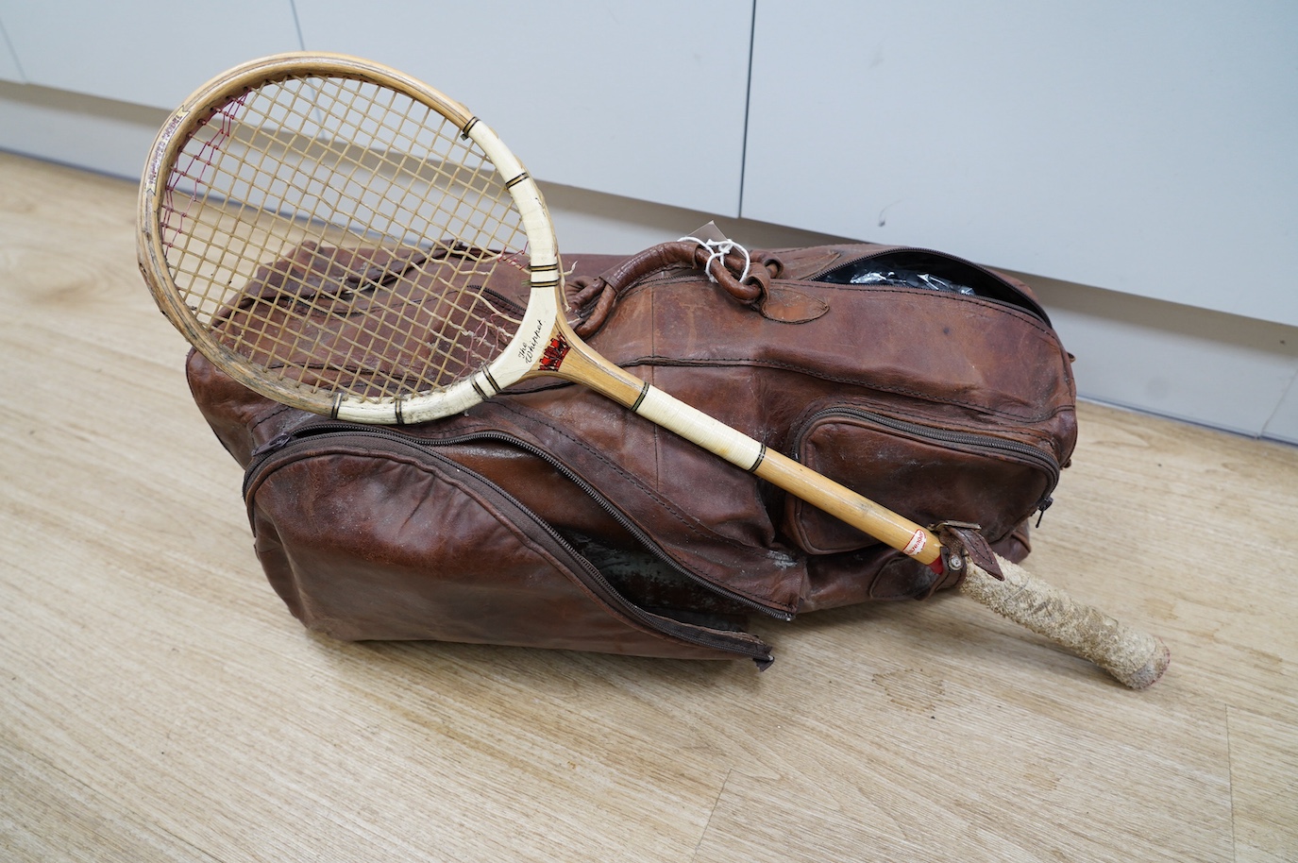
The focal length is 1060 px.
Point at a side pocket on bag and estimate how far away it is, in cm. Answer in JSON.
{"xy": [440, 555], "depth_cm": 61.3}
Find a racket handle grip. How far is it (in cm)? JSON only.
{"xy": [1070, 624], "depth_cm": 66.2}
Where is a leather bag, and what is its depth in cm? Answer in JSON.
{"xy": [648, 495], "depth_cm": 63.0}
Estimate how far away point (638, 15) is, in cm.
85.0
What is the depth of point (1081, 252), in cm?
81.7
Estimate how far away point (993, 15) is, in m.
0.74
